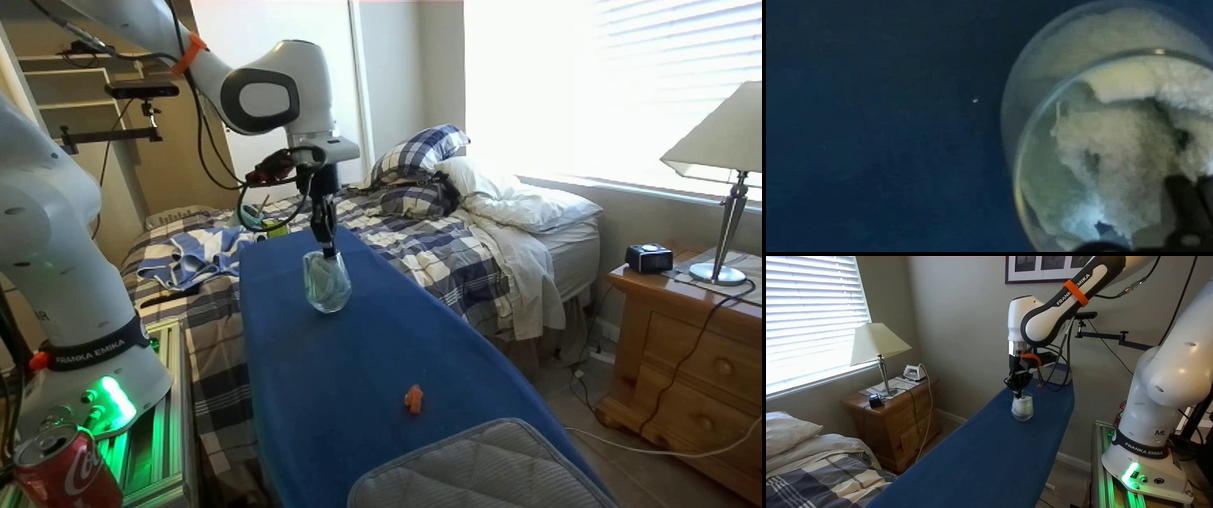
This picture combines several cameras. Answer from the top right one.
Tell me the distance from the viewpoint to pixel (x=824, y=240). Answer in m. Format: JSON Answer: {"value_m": 0.297}
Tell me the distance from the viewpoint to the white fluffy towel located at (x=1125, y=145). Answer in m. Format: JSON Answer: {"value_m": 0.170}
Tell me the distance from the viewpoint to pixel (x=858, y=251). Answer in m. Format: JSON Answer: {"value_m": 0.296}
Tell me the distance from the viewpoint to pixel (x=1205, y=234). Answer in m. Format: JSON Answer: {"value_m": 0.122}
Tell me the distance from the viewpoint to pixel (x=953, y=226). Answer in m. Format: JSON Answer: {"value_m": 0.285}
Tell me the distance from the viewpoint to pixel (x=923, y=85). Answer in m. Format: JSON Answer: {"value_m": 0.268}
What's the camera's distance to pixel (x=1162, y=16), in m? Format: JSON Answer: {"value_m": 0.237}
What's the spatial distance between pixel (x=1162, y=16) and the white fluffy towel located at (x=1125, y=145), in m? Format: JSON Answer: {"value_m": 0.090}
